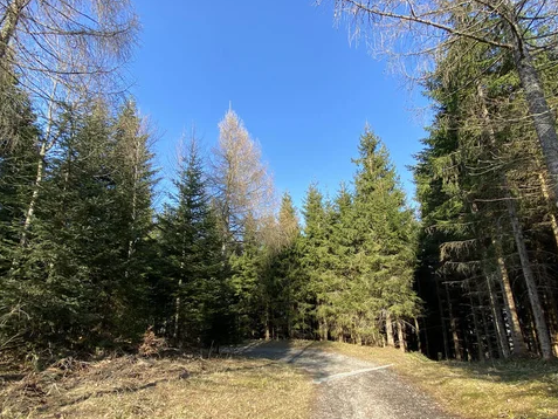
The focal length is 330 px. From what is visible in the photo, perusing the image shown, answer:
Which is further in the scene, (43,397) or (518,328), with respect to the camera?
(518,328)

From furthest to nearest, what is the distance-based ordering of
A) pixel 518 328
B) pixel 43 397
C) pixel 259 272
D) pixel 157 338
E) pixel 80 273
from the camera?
pixel 259 272
pixel 518 328
pixel 157 338
pixel 80 273
pixel 43 397

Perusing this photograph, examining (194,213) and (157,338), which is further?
(194,213)

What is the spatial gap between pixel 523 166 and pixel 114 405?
10501mm

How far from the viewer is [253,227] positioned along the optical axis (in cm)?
1754

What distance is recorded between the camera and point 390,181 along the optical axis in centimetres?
1895

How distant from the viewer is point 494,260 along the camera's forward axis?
1224 centimetres

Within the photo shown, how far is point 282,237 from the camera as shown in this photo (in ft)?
61.5

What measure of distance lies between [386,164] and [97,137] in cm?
1536

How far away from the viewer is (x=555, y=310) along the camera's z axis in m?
16.6

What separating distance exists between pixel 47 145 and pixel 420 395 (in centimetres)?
1105

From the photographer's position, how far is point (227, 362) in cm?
1067

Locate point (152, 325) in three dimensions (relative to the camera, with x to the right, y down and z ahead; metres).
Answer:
(-4.04, 3.74, 10.38)

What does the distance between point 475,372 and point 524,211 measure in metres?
6.08

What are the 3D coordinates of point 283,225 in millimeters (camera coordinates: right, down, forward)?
(258, 969, 19520)

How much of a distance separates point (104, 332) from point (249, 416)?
214 inches

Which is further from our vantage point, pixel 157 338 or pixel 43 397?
pixel 157 338

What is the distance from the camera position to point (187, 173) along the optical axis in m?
13.4

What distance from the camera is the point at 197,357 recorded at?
34.8 ft

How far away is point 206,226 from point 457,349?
748 inches

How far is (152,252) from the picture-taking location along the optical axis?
11185mm

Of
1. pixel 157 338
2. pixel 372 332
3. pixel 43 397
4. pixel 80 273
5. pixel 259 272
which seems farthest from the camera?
pixel 259 272

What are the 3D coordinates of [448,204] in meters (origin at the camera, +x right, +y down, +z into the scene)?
(6.71, -0.18, 13.36)
